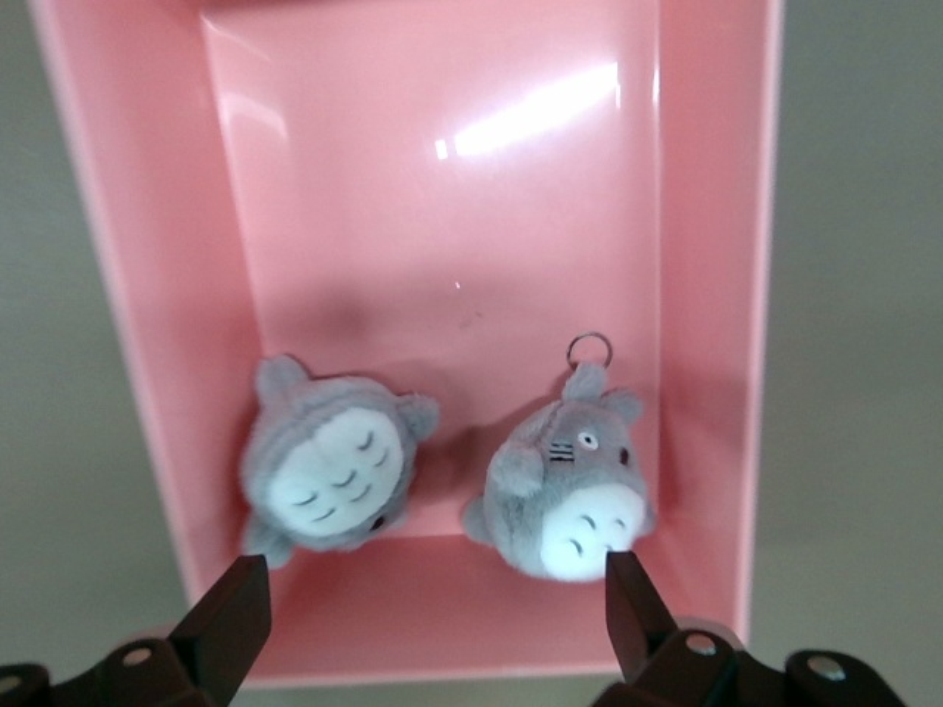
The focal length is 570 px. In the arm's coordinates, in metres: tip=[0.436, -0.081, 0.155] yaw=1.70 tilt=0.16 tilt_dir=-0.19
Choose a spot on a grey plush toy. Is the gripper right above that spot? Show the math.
Grey plush toy: at (329, 457)
Spot straight below the gripper: (466, 388)
Offset right in the image ≈ -0.059 m
Offset up in the image ≈ -0.012 m
Image right, in the arm's axes = (cos(yaw), sin(yaw)) = (cos(1.70), sin(1.70)) = (-0.129, 0.992)
Image up, in the arm's axes = (-sin(yaw), cos(yaw)) = (-0.992, -0.129)
Move = offset right × image right + offset up × image up = -0.059 × (-0.129, 0.992) + (-0.012) × (-0.992, -0.129) = (0.020, -0.057) m
Goal = tip + move = (0.436, -0.081) + (0.020, -0.057) = (0.456, -0.138) m
Length of the move = √(0.020² + (-0.057)²) = 0.060 m
Lined up (within 0.02 m)? 0.060 ≥ 0.02, so no
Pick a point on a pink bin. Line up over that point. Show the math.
Pink bin: at (407, 192)
Spot straight below the gripper: (466, 388)
Offset right in the image ≈ -0.027 m
Offset up in the image ≈ 0.105 m
Image right, in the arm's axes = (cos(yaw), sin(yaw)) = (cos(1.70), sin(1.70)) = (-0.129, 0.992)
Image up, in the arm's axes = (-sin(yaw), cos(yaw)) = (-0.992, -0.129)
Move = offset right × image right + offset up × image up = -0.027 × (-0.129, 0.992) + 0.105 × (-0.992, -0.129) = (-0.101, -0.040) m
Goal = tip + move = (0.436, -0.081) + (-0.101, -0.040) = (0.335, -0.121) m
Length of the move = √((-0.101)² + (-0.040)²) = 0.109 m
Lined up before the move (within 0.02 m)? 0.109 ≥ 0.02, so no
